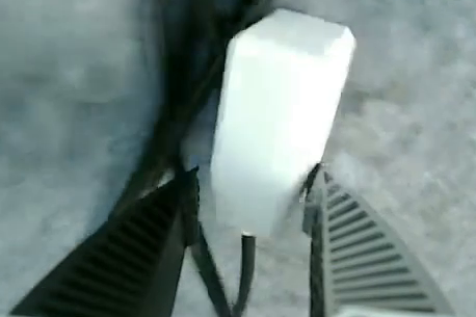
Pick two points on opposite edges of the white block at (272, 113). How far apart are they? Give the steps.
True span ≈ 6.4 cm
Edges: (240, 230), (301, 14)
Span in the image = sqrt((301 - 240)^2 + (230 - 14)^2) = 224 px
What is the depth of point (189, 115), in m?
0.146
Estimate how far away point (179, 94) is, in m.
0.144
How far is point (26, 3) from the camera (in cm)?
12.8
